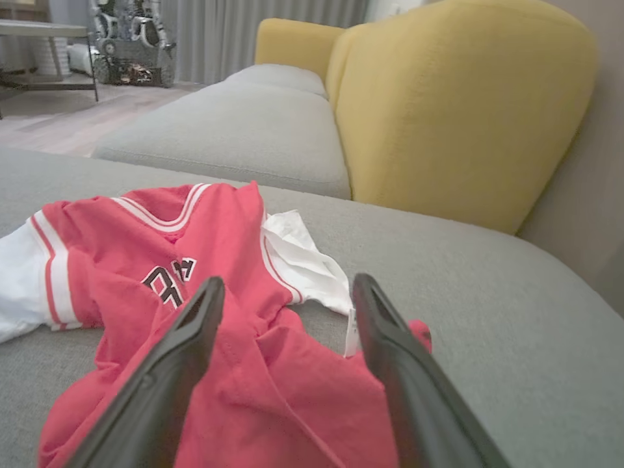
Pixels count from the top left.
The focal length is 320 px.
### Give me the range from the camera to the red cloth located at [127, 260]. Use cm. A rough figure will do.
Roughly 25 cm.

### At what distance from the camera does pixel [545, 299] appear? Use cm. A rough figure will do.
Roughly 36 cm.

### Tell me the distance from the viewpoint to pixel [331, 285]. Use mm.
Roughly 274 mm.

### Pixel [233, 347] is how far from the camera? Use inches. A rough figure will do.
Roughly 6 in.

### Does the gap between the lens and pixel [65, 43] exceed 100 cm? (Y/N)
Y.

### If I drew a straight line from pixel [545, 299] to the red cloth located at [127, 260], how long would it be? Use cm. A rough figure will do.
Roughly 42 cm.

